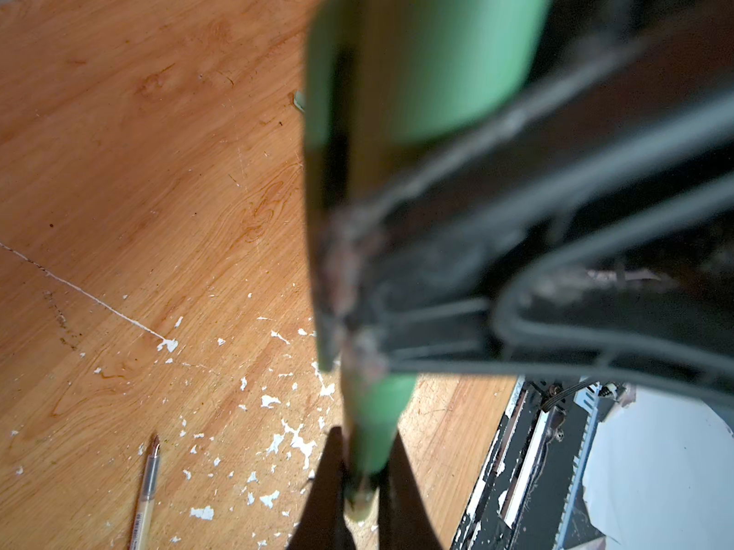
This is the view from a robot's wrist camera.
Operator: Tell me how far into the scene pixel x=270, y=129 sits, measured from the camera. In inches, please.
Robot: About 14.8 in
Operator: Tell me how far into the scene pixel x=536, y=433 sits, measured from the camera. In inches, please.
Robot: About 15.9 in
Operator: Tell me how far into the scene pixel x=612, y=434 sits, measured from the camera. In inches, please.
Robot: About 17.4 in
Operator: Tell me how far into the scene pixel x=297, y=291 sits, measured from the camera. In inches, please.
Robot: About 13.5 in
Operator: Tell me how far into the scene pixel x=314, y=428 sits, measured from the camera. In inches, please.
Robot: About 12.5 in
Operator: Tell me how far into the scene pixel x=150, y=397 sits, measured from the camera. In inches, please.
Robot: About 10.9 in
